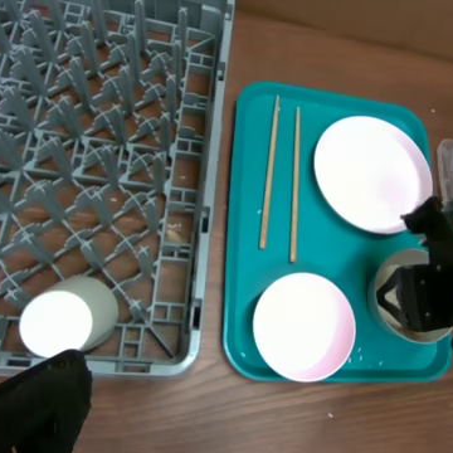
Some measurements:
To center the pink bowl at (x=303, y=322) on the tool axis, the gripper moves 2.0 cm to the right and 24.0 cm down.
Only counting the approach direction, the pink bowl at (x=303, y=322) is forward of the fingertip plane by 31.2 cm.
